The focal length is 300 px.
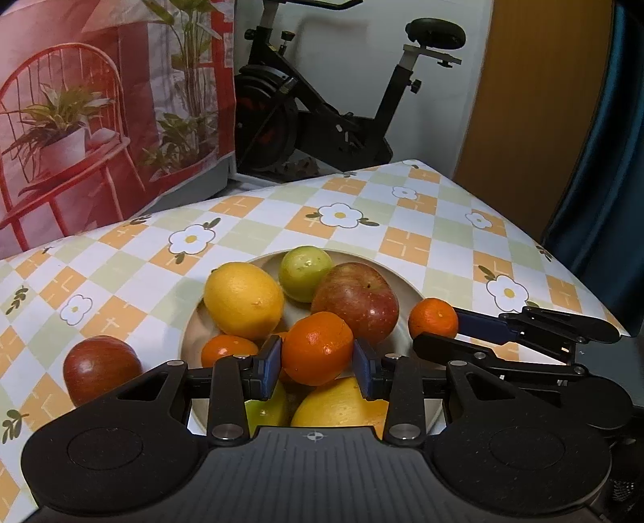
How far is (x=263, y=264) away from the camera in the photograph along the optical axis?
26.0 cm

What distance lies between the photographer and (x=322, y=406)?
0.476 feet

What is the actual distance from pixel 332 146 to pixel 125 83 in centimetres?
80.6

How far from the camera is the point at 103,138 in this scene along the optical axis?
612 mm

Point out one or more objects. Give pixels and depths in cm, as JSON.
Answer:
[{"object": "orange", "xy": [317, 347], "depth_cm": 13.6}, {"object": "heaped plate", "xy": [399, 277], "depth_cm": 25.4}]

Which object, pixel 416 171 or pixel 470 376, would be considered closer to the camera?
pixel 470 376

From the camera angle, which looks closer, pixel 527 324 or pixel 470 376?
pixel 470 376

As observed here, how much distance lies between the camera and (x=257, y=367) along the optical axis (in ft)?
0.347

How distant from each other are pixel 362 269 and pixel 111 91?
0.841 meters

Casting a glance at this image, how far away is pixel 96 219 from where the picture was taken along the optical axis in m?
0.692

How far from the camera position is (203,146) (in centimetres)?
100.7

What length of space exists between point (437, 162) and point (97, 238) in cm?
133.3

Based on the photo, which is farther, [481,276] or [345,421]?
[481,276]

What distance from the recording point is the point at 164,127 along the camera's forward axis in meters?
0.804

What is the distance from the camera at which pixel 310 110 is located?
105.5 cm

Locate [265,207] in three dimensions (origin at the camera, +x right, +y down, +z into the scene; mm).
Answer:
(-65, -84, 375)

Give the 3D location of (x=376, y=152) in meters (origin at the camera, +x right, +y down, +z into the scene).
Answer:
(0.230, -0.458, 1.067)

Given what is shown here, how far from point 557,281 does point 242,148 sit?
129.3cm
